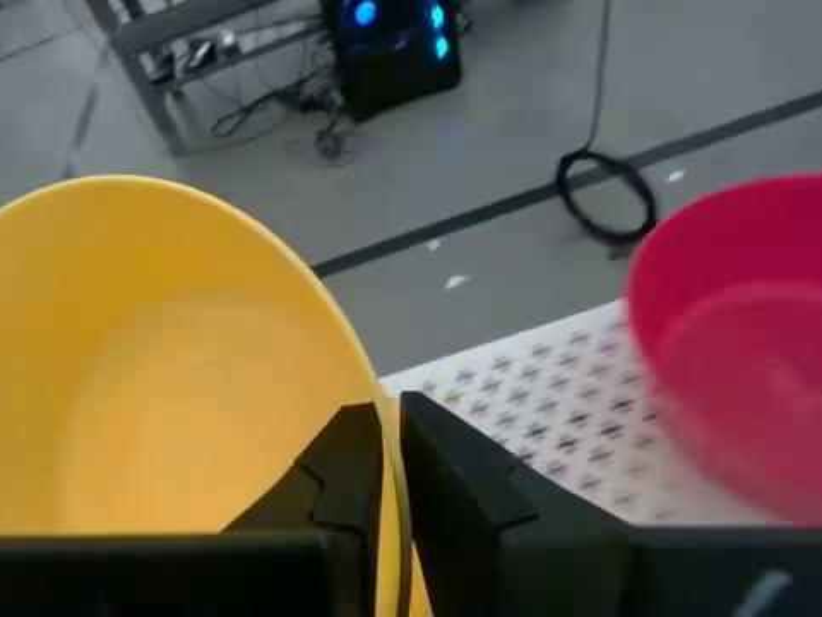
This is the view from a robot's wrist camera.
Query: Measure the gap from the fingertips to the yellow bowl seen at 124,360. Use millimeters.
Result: 72 mm
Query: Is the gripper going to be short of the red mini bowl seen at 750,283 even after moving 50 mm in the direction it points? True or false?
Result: true
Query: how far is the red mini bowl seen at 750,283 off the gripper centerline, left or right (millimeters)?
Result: right by 149 mm
